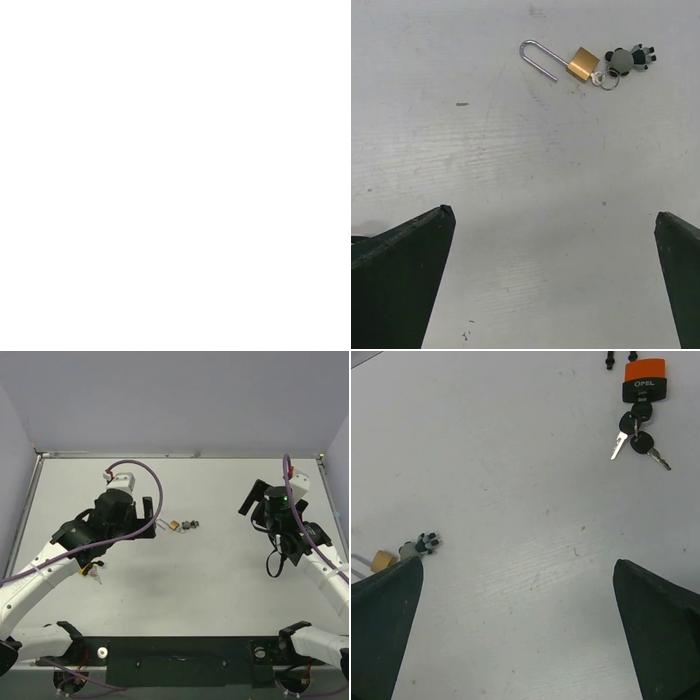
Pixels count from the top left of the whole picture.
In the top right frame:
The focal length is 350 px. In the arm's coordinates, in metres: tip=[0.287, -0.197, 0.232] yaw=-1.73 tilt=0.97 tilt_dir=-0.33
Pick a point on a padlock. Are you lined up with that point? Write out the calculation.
Padlock: at (583, 63)
Where the gripper would land, going straight down: (510, 205)
Error right in the image ~ 0.074 m
Error up in the image ~ 0.154 m
Image right, in the arm's axes = (cos(yaw), sin(yaw)) = (cos(-1.73), sin(-1.73)) = (-0.159, -0.987)
Image up, in the arm's axes = (-sin(yaw), cos(yaw)) = (0.987, -0.159)
Move = error right * image right + error up * image up = 0.074 * (-0.159, -0.987) + 0.154 * (0.987, -0.159) = (0.140, -0.098) m
New position = tip + move = (0.287, -0.197) + (0.140, -0.098) = (0.427, -0.295) m
Length of the move = sqrt(0.140**2 + (-0.098)**2) = 0.171 m
Lined up (within 0.02 m)? 0.171 >= 0.02, so no
